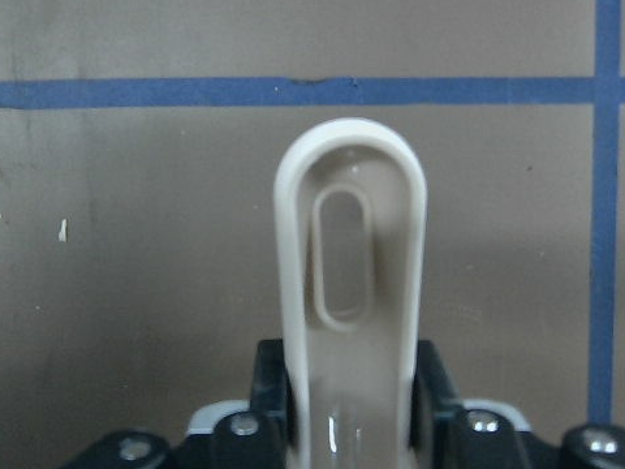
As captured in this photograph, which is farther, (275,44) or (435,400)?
(275,44)

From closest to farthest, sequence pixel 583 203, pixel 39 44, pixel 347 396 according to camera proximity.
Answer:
pixel 347 396
pixel 39 44
pixel 583 203

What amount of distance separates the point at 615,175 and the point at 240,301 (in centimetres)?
14.8

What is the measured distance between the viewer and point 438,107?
221mm

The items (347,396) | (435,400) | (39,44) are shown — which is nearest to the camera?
(435,400)

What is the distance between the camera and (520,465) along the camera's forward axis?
0.305 ft

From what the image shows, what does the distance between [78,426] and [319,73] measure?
0.157 m

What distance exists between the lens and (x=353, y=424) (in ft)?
0.539

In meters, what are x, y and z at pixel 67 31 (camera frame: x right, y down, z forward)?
(-0.086, -0.071, 0.209)

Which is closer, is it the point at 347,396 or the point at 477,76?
the point at 347,396

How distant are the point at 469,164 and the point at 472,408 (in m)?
0.126

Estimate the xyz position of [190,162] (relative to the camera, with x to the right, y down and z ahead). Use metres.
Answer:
(-0.044, -0.026, 0.217)

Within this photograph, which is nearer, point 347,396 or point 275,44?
point 347,396

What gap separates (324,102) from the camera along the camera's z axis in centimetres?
21.8

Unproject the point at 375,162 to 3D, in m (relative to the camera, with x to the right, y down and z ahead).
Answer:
(0.013, -0.015, 0.129)

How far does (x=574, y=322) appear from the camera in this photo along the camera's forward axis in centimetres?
23.4

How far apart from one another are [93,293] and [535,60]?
0.182m

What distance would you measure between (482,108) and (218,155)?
0.098m

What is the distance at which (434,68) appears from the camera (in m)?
0.220

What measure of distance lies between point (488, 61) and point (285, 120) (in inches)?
3.03

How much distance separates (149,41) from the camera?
21.1 cm

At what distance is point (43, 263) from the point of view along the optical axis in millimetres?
217

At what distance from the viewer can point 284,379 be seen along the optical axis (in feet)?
0.446
